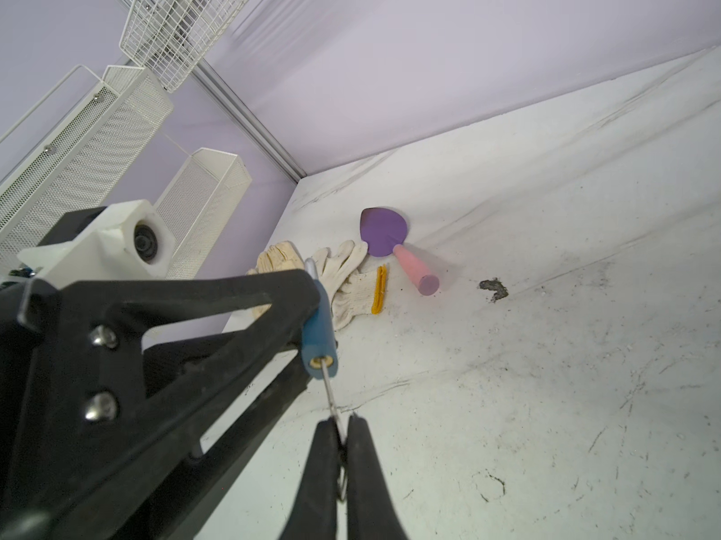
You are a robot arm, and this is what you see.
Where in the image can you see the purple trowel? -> column 381, row 231
